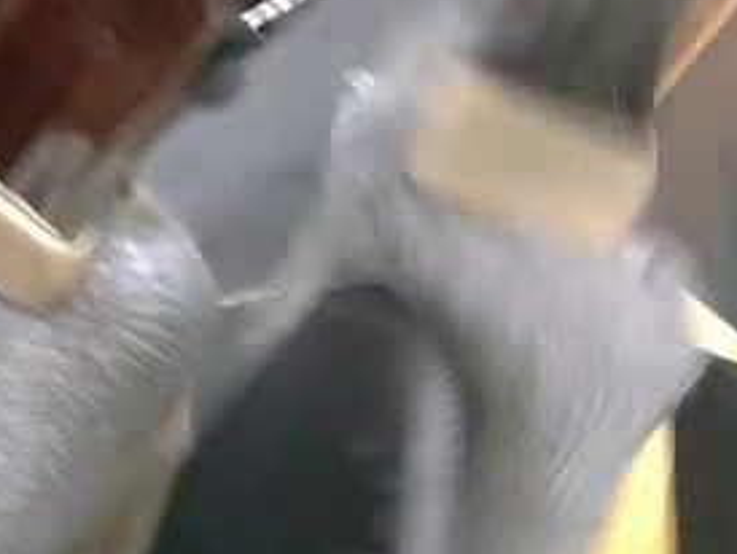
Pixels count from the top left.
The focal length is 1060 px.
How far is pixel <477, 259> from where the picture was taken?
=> Around 0.089 m
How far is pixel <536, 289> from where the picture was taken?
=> Around 0.088 m
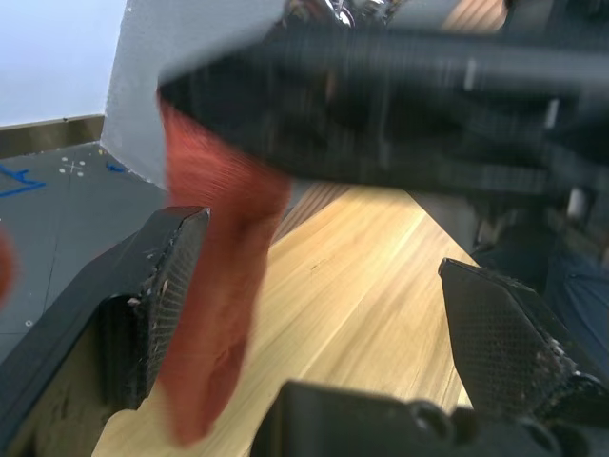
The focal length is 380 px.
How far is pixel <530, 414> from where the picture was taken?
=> Around 0.066 m
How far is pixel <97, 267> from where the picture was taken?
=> Around 0.067 m
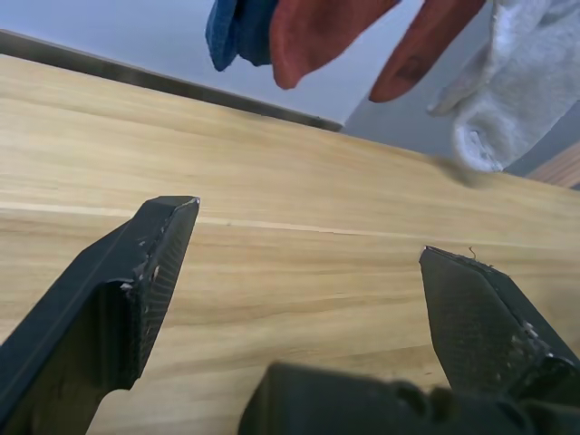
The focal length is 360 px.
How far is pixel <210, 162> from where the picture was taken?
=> Around 0.259 m
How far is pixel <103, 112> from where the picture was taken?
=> Around 0.255 m
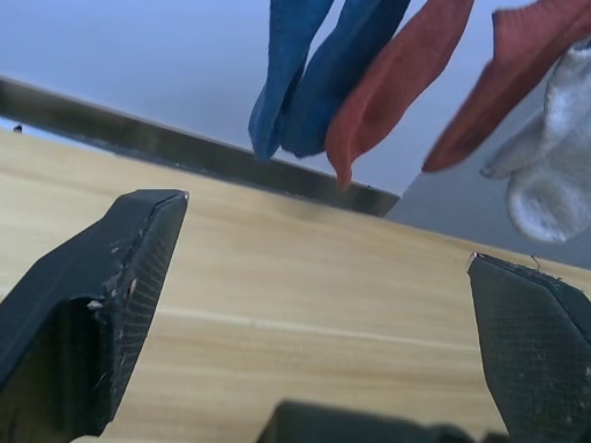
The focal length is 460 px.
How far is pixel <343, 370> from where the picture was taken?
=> Around 0.251 m
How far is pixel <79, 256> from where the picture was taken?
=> Around 0.067 m
